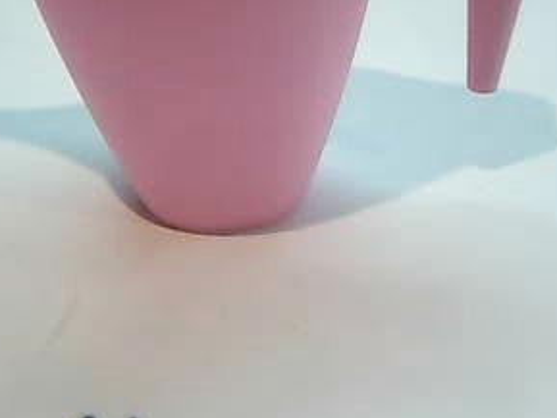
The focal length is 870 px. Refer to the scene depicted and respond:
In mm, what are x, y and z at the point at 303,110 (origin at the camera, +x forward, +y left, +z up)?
(356, -10, 40)

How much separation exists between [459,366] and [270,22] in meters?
0.15

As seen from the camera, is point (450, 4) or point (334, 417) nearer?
point (334, 417)

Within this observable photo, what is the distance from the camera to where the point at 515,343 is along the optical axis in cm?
35.3

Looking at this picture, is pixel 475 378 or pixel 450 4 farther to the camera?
pixel 450 4

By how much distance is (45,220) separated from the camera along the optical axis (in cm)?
41.3

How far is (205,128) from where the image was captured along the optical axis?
34.5 centimetres

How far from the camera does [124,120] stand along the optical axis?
0.35 metres

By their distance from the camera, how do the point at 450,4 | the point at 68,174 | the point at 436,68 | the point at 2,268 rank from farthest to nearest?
the point at 450,4, the point at 436,68, the point at 68,174, the point at 2,268

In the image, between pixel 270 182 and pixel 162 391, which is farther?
pixel 270 182

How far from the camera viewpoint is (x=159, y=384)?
0.34m

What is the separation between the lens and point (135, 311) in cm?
36.9

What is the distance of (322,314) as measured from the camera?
36.6 centimetres

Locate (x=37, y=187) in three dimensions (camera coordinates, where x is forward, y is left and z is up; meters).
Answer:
(0.432, 0.121, 0.010)

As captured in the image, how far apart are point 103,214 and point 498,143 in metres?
0.20

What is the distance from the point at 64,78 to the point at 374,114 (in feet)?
0.61

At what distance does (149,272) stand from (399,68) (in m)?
0.20

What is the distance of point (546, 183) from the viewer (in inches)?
16.67

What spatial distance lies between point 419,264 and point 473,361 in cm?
5.3

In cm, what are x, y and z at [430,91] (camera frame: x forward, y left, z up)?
(48.5, -8.3, 6.5)

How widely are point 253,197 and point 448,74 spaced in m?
0.17

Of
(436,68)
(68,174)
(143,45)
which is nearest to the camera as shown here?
(143,45)

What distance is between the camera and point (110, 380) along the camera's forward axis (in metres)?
0.34
